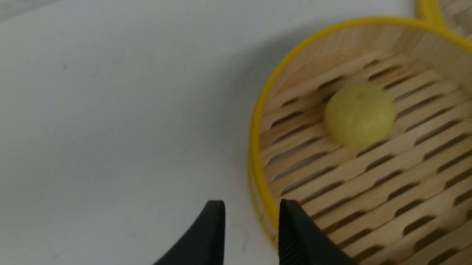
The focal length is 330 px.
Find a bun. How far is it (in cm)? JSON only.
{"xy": [359, 114], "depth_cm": 27.6}
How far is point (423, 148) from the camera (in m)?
0.29
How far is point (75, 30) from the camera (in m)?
0.40
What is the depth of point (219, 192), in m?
0.31
